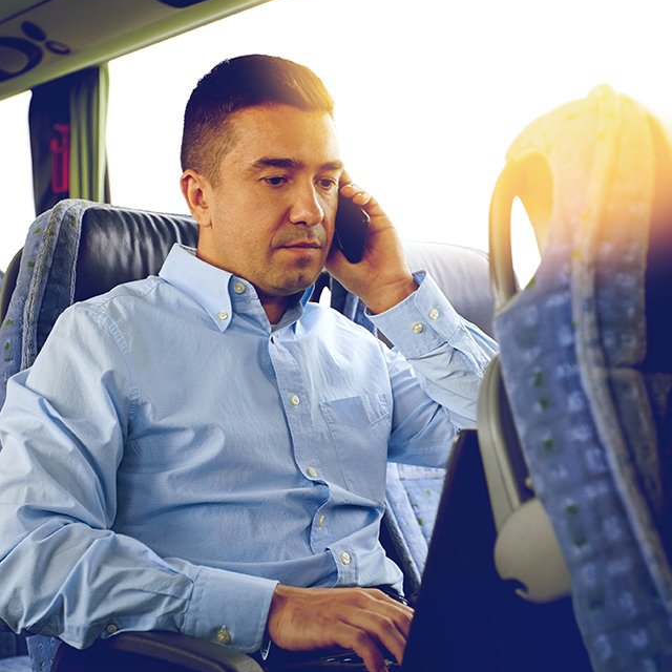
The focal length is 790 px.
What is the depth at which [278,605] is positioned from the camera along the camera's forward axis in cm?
88

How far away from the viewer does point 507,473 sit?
0.48 metres

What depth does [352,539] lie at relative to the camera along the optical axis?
1145 mm

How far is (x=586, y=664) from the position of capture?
18.9 inches

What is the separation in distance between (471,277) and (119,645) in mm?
1143

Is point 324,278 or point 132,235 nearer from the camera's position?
point 132,235

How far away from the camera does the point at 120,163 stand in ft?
9.71

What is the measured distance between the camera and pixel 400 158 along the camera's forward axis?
1905 millimetres

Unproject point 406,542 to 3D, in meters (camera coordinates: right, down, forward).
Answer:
(0.12, 0.35, 1.34)

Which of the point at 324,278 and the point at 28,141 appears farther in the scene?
the point at 28,141

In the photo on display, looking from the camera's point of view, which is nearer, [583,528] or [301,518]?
[583,528]

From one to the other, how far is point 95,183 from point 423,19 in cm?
152

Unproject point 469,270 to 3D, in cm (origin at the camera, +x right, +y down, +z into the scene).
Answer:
(29, -14, 174)

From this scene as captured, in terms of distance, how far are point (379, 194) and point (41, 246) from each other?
38.7 inches

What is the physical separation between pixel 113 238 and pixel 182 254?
4.8 inches

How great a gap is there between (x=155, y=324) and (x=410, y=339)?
377mm

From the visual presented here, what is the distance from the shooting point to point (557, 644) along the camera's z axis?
1.59 feet

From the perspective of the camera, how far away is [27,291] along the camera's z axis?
1.14 metres

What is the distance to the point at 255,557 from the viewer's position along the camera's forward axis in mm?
1050

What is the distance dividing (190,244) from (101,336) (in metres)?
0.37

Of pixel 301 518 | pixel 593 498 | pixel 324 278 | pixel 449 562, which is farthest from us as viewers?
pixel 324 278

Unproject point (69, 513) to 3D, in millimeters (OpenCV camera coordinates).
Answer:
(-305, 204, 896)

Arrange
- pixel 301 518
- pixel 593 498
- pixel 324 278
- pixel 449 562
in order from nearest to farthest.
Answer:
pixel 593 498 → pixel 449 562 → pixel 301 518 → pixel 324 278
